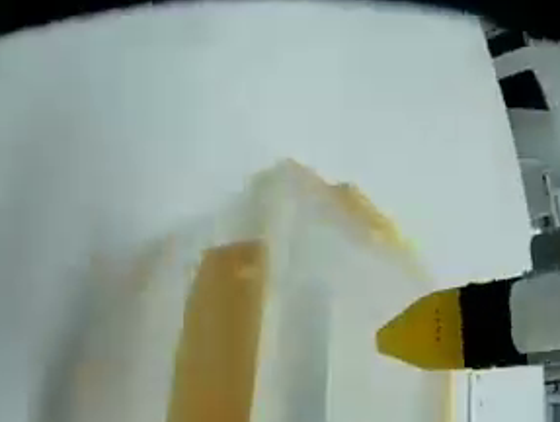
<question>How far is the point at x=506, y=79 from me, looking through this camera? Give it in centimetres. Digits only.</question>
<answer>254.8</answer>
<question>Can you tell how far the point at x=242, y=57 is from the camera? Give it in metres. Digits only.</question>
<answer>0.287</answer>
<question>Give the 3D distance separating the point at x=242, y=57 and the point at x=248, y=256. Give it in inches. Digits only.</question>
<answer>7.7</answer>
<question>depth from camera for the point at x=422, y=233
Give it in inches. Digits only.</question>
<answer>16.9</answer>
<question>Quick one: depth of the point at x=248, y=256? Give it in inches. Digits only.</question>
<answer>5.5</answer>
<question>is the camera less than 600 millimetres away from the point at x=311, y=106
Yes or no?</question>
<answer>yes</answer>
